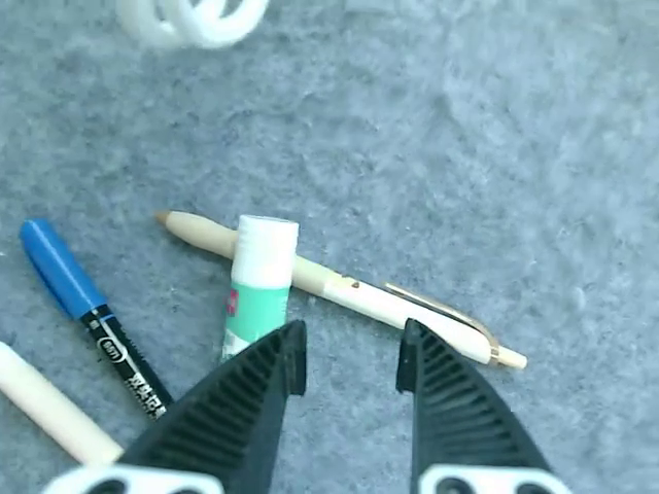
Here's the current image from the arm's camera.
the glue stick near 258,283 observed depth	158 mm.
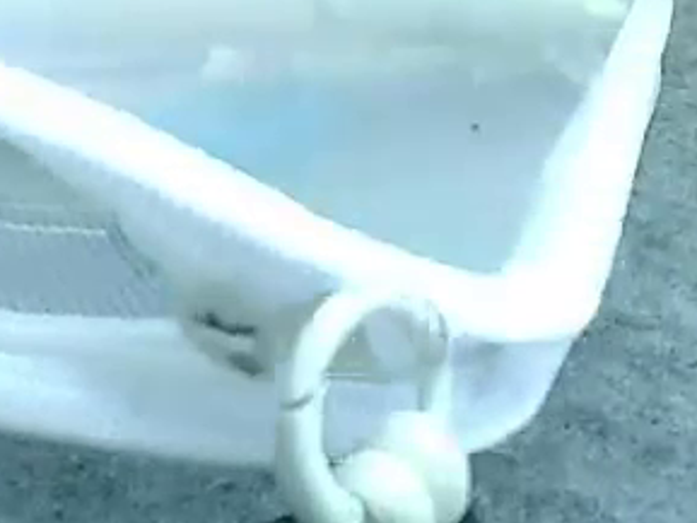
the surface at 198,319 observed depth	116 mm.
